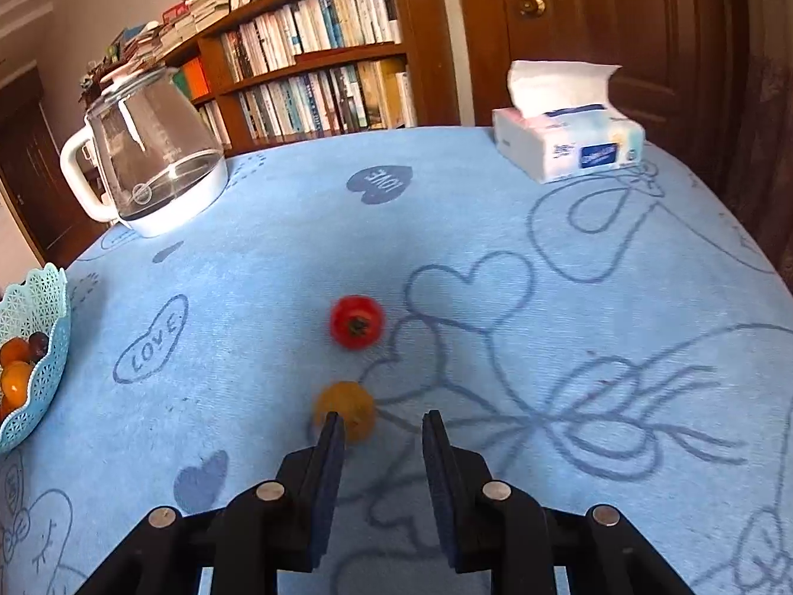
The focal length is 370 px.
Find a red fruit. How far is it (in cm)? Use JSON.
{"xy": [355, 316], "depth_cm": 17.8}
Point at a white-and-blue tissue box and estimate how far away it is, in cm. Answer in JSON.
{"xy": [562, 129], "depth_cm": 24.4}
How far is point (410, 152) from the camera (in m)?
0.350
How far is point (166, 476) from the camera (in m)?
0.155
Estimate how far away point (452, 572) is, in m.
0.111
